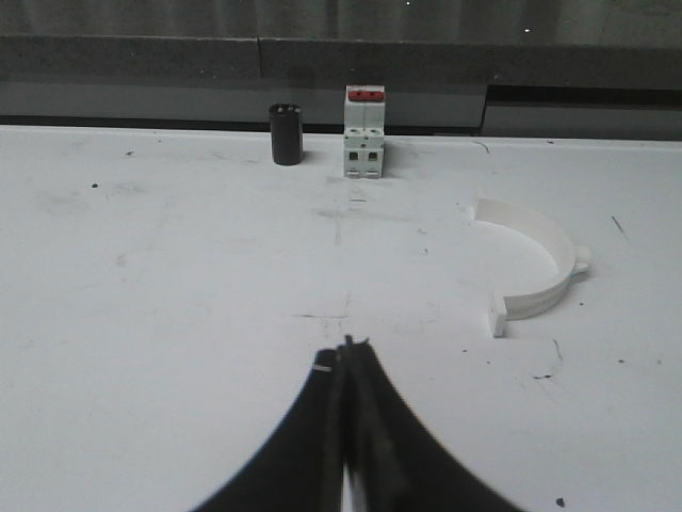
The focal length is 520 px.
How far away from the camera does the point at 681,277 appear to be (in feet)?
1.23

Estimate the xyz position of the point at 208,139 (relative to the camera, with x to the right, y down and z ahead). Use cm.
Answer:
(-13.7, -11.1, 55.9)

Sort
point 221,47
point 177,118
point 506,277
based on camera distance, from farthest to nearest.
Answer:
point 177,118 → point 221,47 → point 506,277

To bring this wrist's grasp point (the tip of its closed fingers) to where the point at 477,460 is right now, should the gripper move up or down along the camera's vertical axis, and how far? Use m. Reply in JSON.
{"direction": "down", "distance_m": 0.075}

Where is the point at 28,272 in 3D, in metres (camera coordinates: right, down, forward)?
(-0.221, 0.021, 0.378)

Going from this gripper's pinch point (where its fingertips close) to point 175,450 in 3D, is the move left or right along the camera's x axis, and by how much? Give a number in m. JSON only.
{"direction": "left", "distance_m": 0.084}

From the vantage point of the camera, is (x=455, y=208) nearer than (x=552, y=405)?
No

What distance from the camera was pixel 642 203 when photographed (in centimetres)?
45.6

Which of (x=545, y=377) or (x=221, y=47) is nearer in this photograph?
(x=545, y=377)

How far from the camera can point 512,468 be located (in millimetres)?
258

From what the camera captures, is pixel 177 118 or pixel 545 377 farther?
pixel 177 118

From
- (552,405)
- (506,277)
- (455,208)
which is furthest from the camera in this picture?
(455,208)

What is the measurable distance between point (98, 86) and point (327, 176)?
264 millimetres

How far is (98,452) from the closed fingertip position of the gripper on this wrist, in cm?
20.4

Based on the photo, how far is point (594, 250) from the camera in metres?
0.40

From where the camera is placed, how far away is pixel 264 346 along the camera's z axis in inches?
12.66

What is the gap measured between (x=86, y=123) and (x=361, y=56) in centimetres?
30.8

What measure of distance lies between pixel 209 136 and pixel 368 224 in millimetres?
234

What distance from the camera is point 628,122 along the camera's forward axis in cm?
55.0

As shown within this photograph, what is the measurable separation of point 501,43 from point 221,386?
406 millimetres

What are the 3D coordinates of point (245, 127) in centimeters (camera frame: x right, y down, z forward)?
(-10.0, -12.7, 57.3)

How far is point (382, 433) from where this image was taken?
0.257 feet

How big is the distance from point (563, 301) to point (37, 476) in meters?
0.32

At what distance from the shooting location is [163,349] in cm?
32.0

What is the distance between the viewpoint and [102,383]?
299 mm

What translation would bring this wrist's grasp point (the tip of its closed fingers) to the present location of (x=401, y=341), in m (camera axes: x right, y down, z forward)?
(0.036, 0.029, 0.208)

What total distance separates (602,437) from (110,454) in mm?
249
